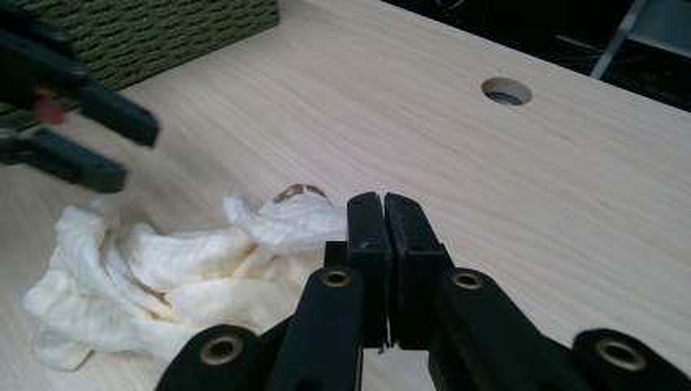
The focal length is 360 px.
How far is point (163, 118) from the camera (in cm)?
32.8
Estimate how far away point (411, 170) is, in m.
0.285
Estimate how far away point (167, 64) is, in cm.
37.5
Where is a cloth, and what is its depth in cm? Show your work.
Position in the image: (180, 276)
Edges: (30, 289), (303, 265)
Apparent size = √((303 − 30)² + (289 − 265)²) = 274 px
Real size ≈ 14.3 cm
Depth = focal length × real size ÷ apparent size = 360 × 14.3 ÷ 274 = 18.8 cm
